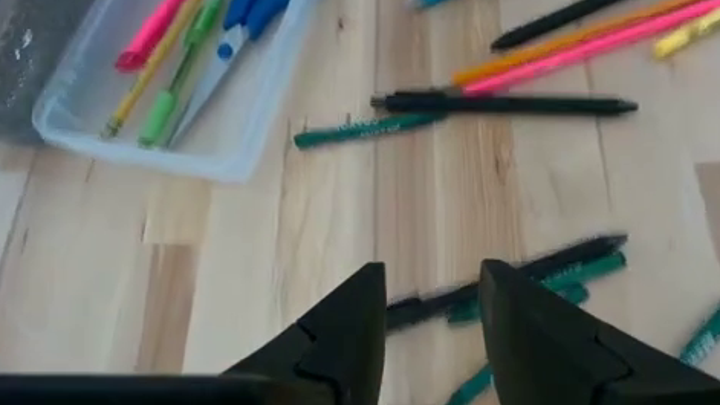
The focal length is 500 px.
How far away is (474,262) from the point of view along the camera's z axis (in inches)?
9.61

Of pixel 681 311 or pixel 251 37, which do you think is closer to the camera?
pixel 681 311

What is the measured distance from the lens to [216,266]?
0.900ft

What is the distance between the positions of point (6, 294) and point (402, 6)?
0.964ft

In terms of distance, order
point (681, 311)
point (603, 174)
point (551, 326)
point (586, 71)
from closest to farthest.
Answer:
1. point (551, 326)
2. point (681, 311)
3. point (603, 174)
4. point (586, 71)

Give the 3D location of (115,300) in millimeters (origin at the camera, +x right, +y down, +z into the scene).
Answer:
(-134, 54, 279)

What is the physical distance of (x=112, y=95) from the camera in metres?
0.33

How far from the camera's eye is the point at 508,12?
29.9 cm

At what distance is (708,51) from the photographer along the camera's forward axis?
0.26 m

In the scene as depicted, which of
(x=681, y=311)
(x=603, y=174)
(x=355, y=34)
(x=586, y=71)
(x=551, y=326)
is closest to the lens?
(x=551, y=326)

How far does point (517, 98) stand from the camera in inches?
10.52

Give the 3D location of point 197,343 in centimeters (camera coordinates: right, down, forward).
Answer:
(-8.3, 7.2, 25.9)

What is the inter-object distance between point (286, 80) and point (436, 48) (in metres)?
0.09

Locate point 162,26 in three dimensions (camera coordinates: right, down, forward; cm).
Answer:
(-13.2, -11.8, 33.8)

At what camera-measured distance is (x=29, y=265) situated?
11.84 inches

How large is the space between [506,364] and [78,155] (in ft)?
1.05

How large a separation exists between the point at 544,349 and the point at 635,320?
0.18 metres

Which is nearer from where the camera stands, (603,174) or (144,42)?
(603,174)

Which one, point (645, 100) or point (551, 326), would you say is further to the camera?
point (645, 100)

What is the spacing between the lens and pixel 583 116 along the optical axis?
0.26m

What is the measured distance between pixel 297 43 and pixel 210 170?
100 millimetres

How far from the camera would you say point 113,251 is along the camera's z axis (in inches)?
11.50

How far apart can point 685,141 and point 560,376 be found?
234mm
